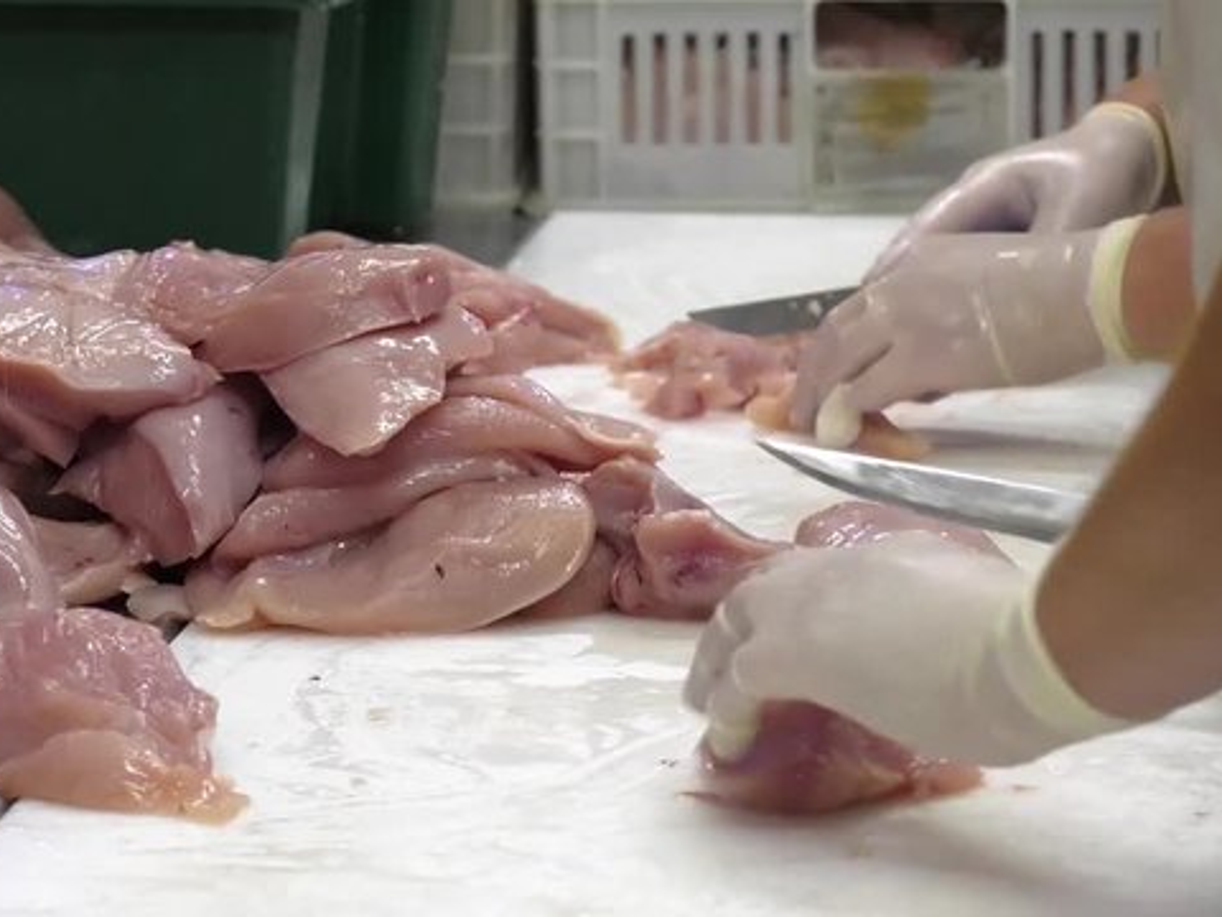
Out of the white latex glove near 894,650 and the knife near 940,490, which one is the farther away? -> knife
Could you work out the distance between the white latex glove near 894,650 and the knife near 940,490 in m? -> 0.38
